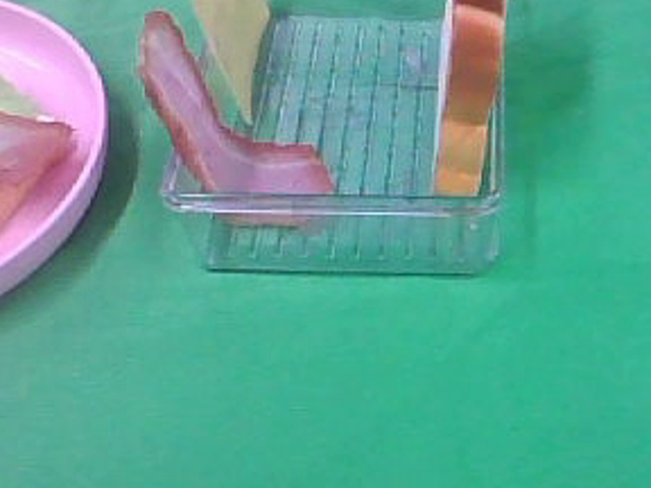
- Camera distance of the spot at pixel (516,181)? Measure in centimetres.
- I'd say 50.1 cm.
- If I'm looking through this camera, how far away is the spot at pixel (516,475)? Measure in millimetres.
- The camera is 400 mm from the spot at pixel (516,475).
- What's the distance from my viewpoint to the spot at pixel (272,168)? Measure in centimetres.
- 51.3 cm from the camera.
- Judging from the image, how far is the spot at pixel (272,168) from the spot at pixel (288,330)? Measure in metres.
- Estimated: 0.090 m.
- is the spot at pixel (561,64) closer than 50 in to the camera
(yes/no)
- yes
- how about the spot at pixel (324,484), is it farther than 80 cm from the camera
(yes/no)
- no
